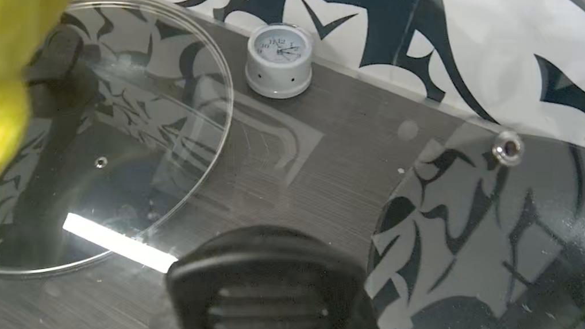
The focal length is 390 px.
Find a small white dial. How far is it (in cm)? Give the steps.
Position in the image: (279, 46)
Endpoints: (276, 97), (281, 24)
Apparent size = √((281 - 276)² + (97 - 24)²) = 73 px
Physical size ≈ 9.0 cm
Distance = focal length × physical size / apparent size = 390 × 9.0 / 73 = 48.1 cm
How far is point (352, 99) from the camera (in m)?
0.504
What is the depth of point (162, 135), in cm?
46.2
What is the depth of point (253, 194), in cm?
43.0
